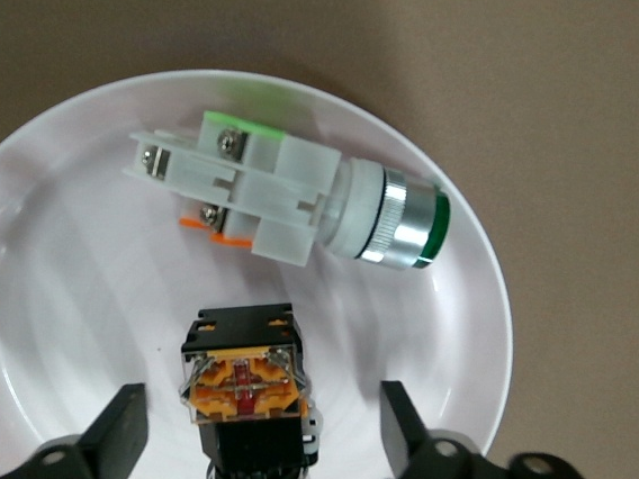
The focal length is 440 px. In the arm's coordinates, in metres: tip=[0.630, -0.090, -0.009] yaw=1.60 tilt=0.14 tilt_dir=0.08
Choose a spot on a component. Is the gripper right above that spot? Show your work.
Component: pixel (270, 192)
Where the gripper would land: (263, 392)
Error right in the picture: about 0.006 m
Error up in the picture: about 0.083 m
Picture right, in the arm's axes = (cos(yaw), sin(yaw)) = (cos(1.60), sin(1.60)) = (-0.029, 1.000)
Picture up, in the arm's axes = (-sin(yaw), cos(yaw)) = (-1.000, -0.029)
Move = error right * picture right + error up * picture up = 0.006 * (-0.029, 1.000) + 0.083 * (-1.000, -0.029) = (-0.083, 0.004) m
Target = tip + move = (0.630, -0.090) + (-0.083, 0.004) = (0.547, -0.086) m
Distance to move = sqrt((-0.083)^2 + 0.004^2) = 0.083 m
Lined up (within 0.02 m)? 0.083 >= 0.02, so no
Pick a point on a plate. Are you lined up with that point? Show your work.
Plate: pixel (70, 286)
Where the gripper would land: (263, 392)
Error right in the picture: about -0.062 m
Error up in the picture: about 0.047 m
Picture right, in the arm's axes = (cos(yaw), sin(yaw)) = (cos(1.60), sin(1.60)) = (-0.029, 1.000)
Picture up, in the arm's axes = (-sin(yaw), cos(yaw)) = (-1.000, -0.029)
Move = error right * picture right + error up * picture up = -0.062 * (-0.029, 1.000) + 0.047 * (-1.000, -0.029) = (-0.045, -0.063) m
Target = tip + move = (0.630, -0.090) + (-0.045, -0.063) = (0.585, -0.153) m
Distance to move = sqrt((-0.045)^2 + (-0.063)^2) = 0.077 m
Lined up (within 0.02 m)? 0.077 >= 0.02, so no
